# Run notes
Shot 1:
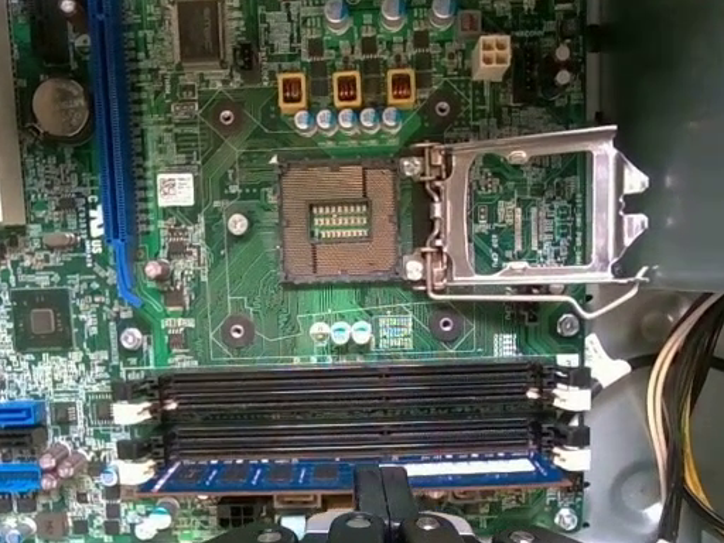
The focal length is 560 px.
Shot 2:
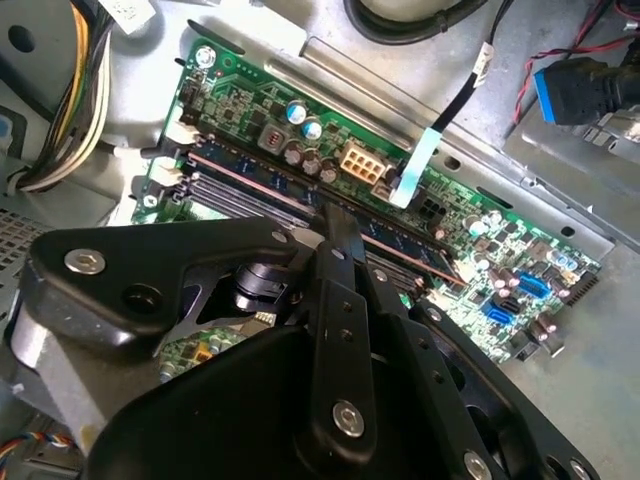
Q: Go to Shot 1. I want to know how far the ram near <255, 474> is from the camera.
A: 18.8 centimeters
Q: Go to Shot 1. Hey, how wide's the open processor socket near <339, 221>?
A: 4.0 centimeters
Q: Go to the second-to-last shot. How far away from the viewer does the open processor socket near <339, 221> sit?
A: 19.6 centimeters
